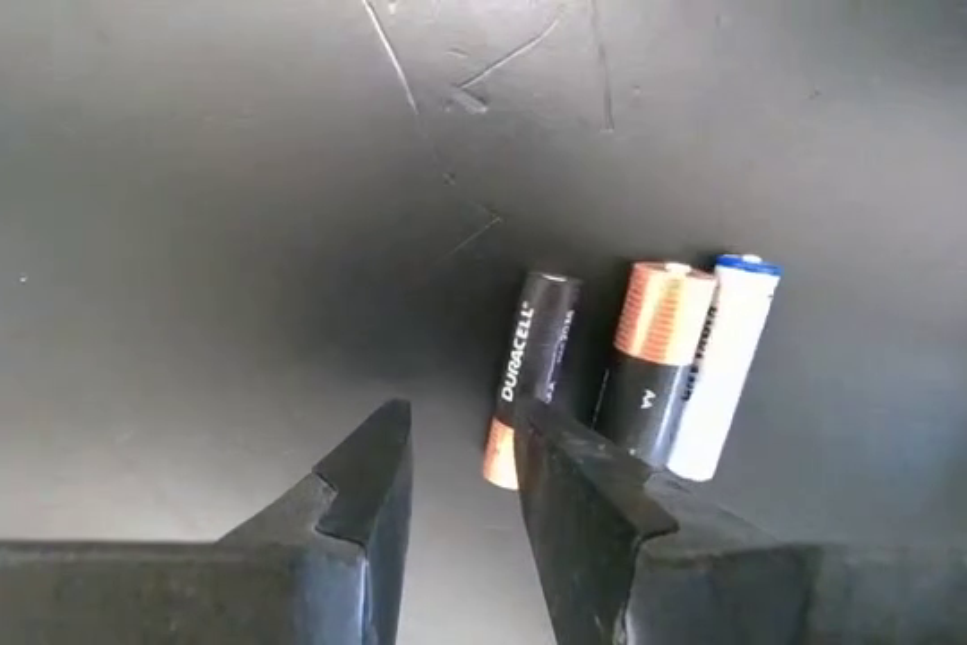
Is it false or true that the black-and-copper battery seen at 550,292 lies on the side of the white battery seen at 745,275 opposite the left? false
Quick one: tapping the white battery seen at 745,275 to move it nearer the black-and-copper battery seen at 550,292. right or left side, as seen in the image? right
